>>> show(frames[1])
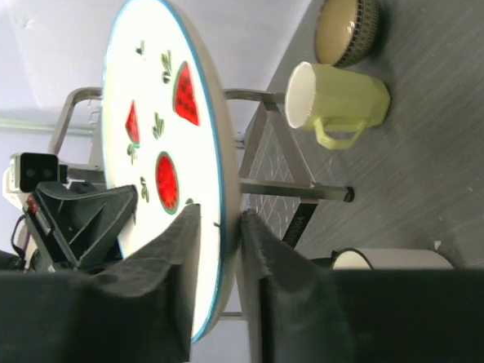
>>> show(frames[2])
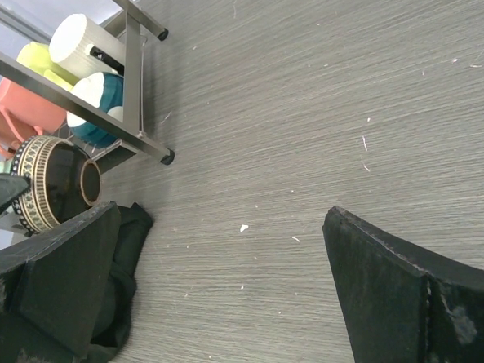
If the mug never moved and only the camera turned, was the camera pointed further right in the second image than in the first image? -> Yes
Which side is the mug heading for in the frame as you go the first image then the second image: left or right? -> Left
